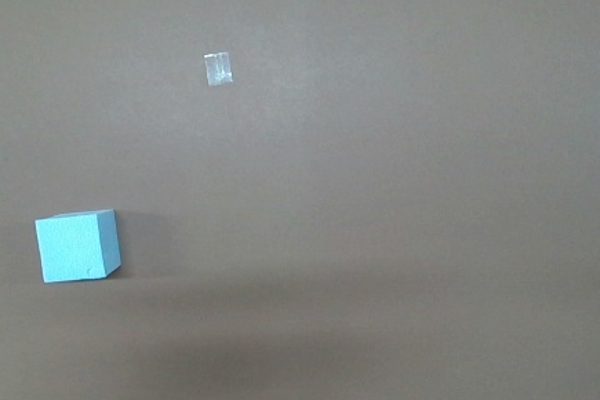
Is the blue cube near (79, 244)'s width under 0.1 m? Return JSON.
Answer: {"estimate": true}
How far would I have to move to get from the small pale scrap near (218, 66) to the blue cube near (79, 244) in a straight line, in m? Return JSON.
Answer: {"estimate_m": 0.219}
